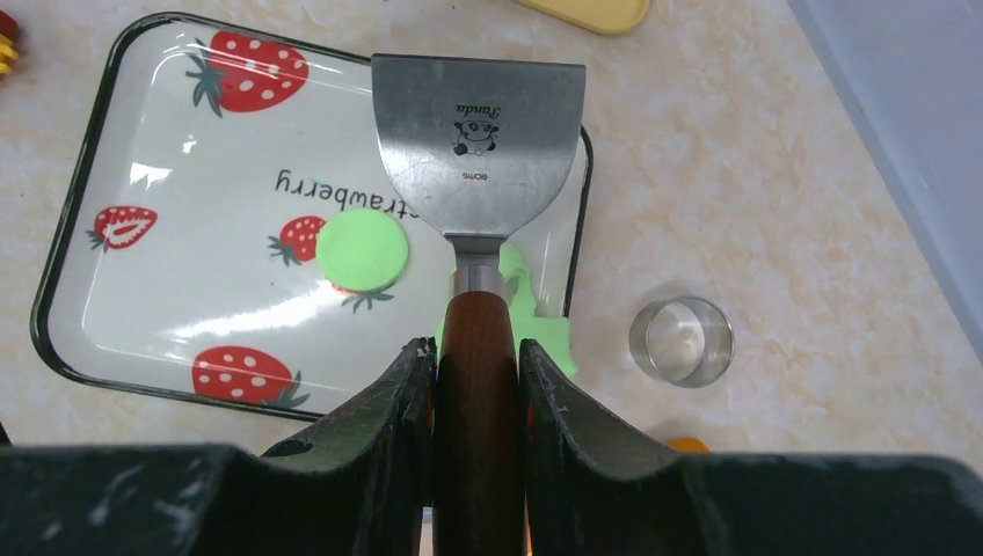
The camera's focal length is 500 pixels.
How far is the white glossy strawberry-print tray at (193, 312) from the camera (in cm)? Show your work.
Real size ≈ 27.0 cm
Edges: (216, 402), (306, 45)
Size in the image = √((306 - 216)² + (402 - 45)²) = 368 px
Distance = focal length · real size / size in the image = 500 · 27.0 / 368 = 36.7 cm
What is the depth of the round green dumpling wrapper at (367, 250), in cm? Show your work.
Real size ≈ 6.7 cm
Edges: (315, 250), (408, 250)
Size in the image = 408 - 315 = 93 px
Distance = focal length · real size / size in the image = 500 · 6.7 / 93 = 36.0 cm
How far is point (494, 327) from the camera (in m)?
0.147
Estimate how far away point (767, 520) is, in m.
0.031
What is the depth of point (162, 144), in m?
0.358
